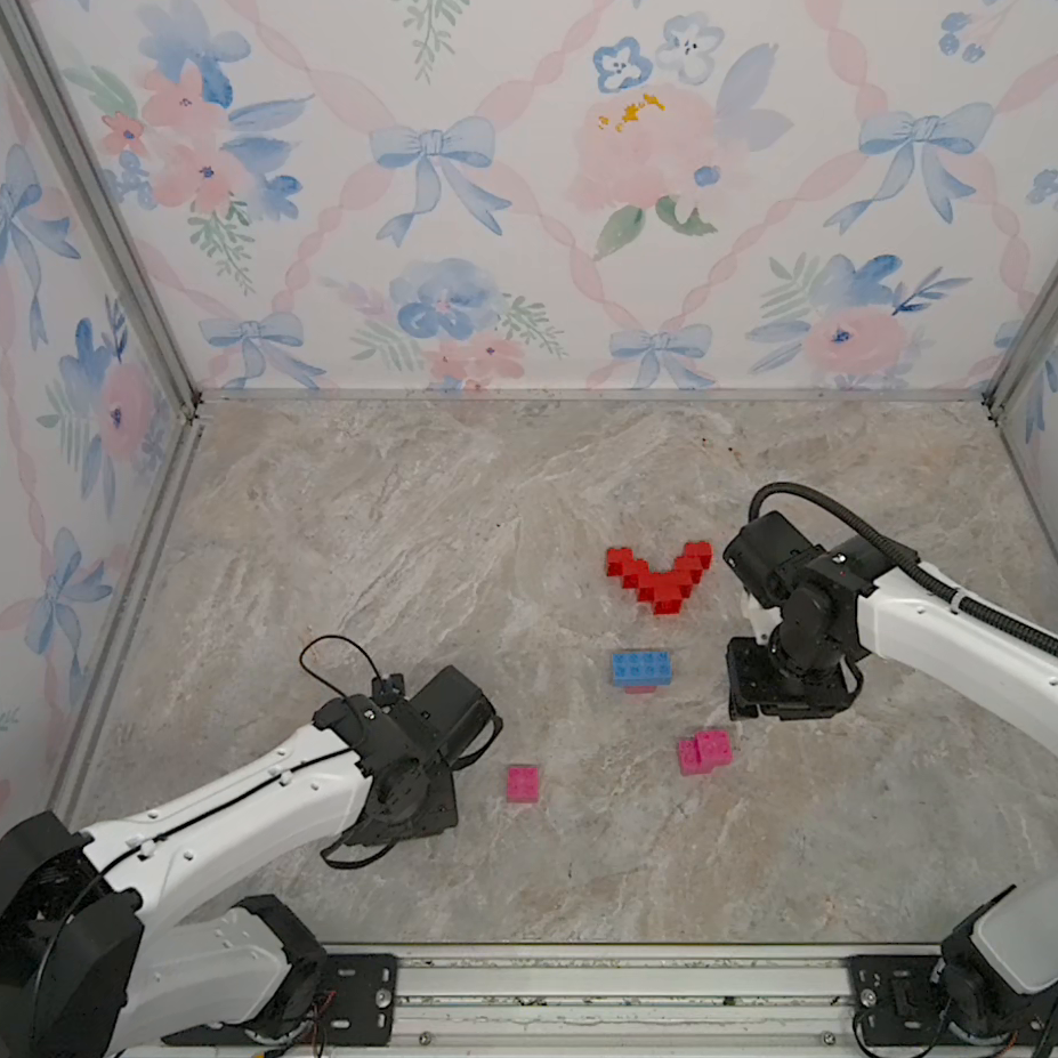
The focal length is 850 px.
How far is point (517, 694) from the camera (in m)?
0.949
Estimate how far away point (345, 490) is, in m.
1.129
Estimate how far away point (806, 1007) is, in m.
0.771
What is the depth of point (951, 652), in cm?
55.3
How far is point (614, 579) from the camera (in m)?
1.035
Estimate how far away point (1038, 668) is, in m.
0.510
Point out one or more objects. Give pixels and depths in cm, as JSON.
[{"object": "red 2x4 lego brick", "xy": [654, 584], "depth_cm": 100.9}]
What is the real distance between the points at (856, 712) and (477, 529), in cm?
49.4
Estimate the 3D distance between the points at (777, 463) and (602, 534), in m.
0.273
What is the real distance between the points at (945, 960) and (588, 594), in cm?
50.2
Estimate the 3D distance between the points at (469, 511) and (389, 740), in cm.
51.1
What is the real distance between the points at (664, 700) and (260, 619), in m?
0.478
